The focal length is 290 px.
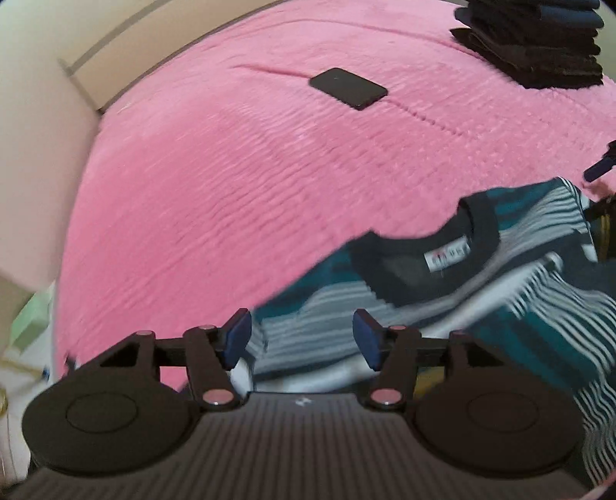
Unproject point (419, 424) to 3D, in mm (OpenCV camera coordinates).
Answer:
(25, 38, 51)

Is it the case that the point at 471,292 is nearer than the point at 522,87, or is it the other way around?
the point at 471,292

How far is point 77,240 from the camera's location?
0.535m

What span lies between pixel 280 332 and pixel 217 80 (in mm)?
727

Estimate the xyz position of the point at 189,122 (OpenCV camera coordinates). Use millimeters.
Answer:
(-272, -304, 584)

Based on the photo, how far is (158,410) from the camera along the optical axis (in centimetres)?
5.3

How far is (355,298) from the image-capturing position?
0.265m

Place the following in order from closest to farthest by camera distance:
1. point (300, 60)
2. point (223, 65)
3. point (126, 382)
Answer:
point (126, 382) → point (300, 60) → point (223, 65)

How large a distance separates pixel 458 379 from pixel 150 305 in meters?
0.389

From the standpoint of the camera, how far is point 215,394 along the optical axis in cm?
6.4

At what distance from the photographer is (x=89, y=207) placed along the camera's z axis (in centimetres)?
59.0

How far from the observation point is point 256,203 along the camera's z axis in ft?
1.233

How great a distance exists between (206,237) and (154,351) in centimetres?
30.6

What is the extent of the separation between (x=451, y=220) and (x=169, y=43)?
143.7 cm

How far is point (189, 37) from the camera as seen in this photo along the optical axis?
3.314 ft

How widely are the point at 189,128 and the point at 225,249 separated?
0.388 meters

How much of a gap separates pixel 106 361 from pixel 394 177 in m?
0.334

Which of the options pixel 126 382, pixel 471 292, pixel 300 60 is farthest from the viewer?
pixel 300 60

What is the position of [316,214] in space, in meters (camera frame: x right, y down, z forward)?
(0.013, -0.045, 0.337)

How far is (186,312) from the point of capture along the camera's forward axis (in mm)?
327

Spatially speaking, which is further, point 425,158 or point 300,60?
point 300,60

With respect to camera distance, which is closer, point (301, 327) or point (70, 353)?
point (301, 327)

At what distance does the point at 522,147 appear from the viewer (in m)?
0.291
